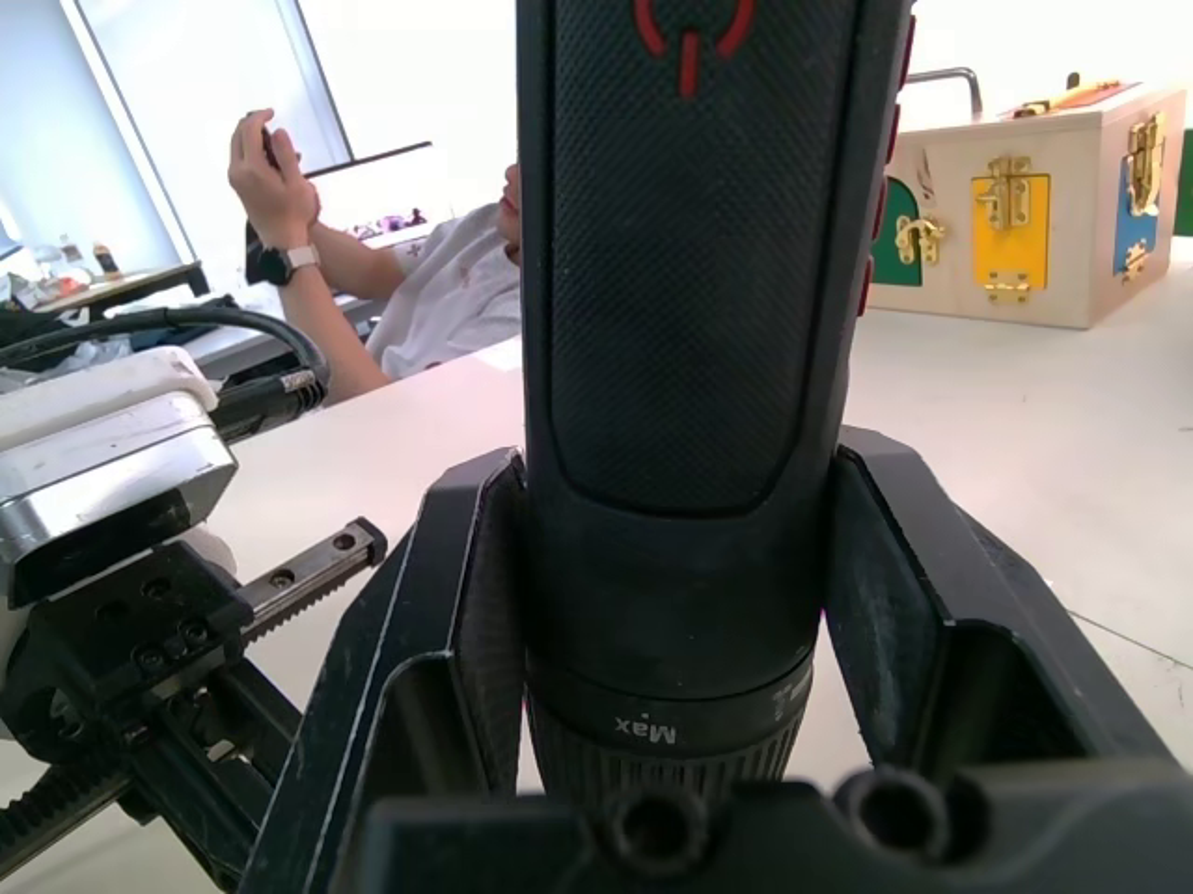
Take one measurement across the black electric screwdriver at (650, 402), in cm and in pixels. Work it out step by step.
Real size ≈ 3.2 cm
Edges: (528, 402), (843, 402)
Apparent size = 843 − 528 = 315 px
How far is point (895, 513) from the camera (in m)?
0.070
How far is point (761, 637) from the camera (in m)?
0.084
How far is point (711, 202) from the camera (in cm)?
6.3
